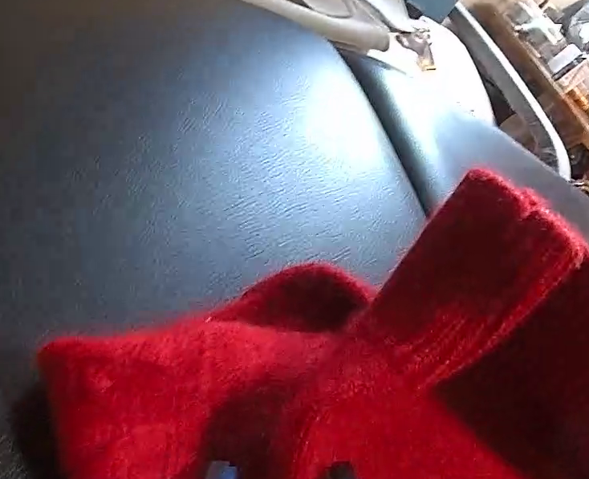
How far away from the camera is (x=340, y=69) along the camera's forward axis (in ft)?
1.155

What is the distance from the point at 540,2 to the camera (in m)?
1.400

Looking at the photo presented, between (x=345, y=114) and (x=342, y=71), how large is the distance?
0.192ft

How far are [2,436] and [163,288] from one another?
74 millimetres

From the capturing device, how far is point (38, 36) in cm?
19.8

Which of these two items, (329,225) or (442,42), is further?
(442,42)

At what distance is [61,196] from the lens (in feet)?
0.525

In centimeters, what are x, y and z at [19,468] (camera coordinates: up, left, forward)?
(-5.6, 7.3, 10.5)

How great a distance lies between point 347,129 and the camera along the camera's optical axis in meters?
0.303

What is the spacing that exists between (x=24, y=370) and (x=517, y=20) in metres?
1.620

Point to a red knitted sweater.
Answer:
(454, 427)

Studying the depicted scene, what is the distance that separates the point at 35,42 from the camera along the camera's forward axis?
0.642ft

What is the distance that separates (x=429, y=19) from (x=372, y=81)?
27.80 inches

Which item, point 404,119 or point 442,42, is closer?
point 404,119

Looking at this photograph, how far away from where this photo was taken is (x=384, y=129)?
1.125ft

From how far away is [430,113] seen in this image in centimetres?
40.8

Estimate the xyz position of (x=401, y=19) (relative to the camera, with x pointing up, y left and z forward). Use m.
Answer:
(0.380, -0.178, 0.770)

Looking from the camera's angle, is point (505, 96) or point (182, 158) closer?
point (182, 158)
